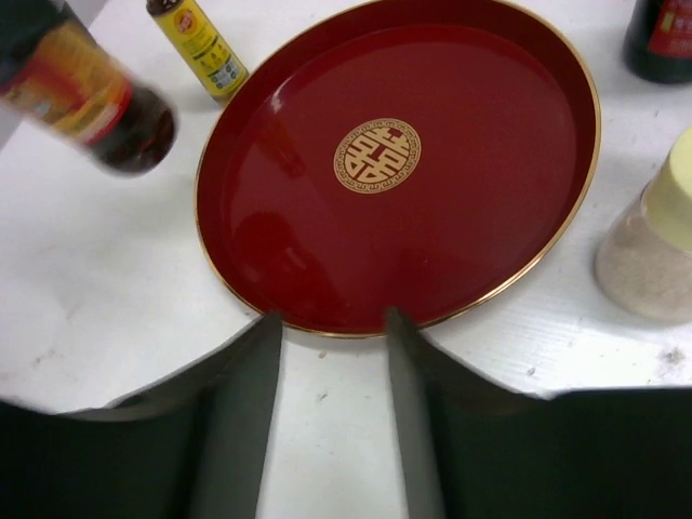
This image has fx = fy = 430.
Do you know how wide the gold emblem is in centimetres? Leave out the unit. 7.0
Depth-wise, which is further back, the tall bottle located at 61,80 or the gold emblem? gold emblem
Please tell me the depth of the yellow bottle located at 184,22 as seen from the camera. Use centimetres. Leave out the unit. 34.3
